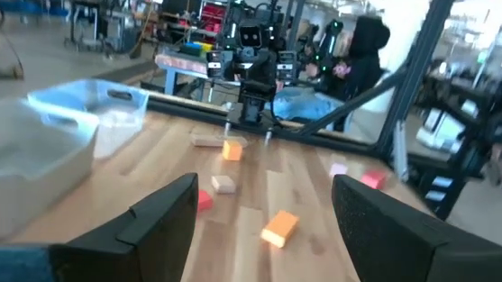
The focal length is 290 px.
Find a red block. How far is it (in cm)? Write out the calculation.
Location: (375, 175)
Opposite edges: (365, 173), (384, 183)
Size in pixels = √((384 - 365)² + (183 - 173)²) = 21 px
True size ≈ 4.1 cm
Distance from the camera = focal length × true size / size in pixels = 290 × 4.1 / 21 = 56.6 cm
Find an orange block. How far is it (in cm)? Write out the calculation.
Location: (277, 232)
Opposite edges: (269, 221), (291, 234)
Size in pixels = √((291 - 269)² + (234 - 221)²) = 26 px
True size ≈ 3.2 cm
Distance from the camera = focal length × true size / size in pixels = 290 × 3.2 / 26 = 35.7 cm
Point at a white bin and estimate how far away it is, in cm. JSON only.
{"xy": [24, 154], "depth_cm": 42.9}
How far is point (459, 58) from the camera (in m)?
3.596
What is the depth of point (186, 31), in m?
4.069
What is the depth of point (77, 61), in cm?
399.0
